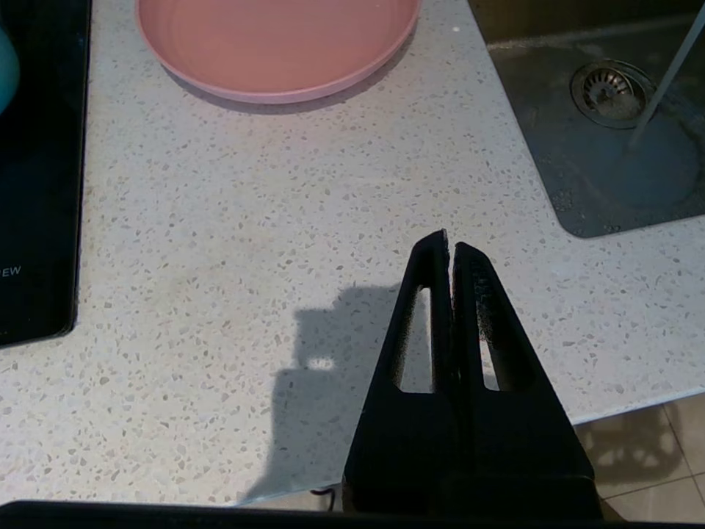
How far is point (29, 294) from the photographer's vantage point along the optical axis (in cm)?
28.2

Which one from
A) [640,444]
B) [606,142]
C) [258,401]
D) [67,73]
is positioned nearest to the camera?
[258,401]

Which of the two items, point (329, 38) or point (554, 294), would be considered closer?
point (554, 294)

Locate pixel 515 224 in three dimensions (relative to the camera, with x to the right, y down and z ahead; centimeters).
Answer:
(10.0, -2.5, 28.6)

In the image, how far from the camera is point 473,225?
0.287m

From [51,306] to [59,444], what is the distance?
7.4 centimetres

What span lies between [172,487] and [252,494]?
4.0cm

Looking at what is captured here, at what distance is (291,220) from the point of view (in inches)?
11.64

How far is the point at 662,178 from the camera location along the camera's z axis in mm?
550

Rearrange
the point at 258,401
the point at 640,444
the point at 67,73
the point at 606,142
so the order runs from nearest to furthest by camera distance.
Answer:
the point at 258,401 → the point at 67,73 → the point at 606,142 → the point at 640,444

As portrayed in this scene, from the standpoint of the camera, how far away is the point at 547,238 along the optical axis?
0.921 ft

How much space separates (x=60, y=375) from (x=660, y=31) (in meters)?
0.811

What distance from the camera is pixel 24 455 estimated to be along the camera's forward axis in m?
0.252

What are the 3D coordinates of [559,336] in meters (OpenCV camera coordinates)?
(0.115, 0.040, 0.256)

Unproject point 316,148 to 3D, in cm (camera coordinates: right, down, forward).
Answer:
(-2.3, -7.5, 31.6)

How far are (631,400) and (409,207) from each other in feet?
0.543

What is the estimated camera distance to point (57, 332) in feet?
0.893

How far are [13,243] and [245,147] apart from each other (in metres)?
0.145

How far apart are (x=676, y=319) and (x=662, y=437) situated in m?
0.866

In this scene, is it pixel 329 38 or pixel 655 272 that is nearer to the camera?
pixel 655 272

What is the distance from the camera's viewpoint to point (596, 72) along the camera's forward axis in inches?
24.71

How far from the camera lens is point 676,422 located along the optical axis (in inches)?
37.05
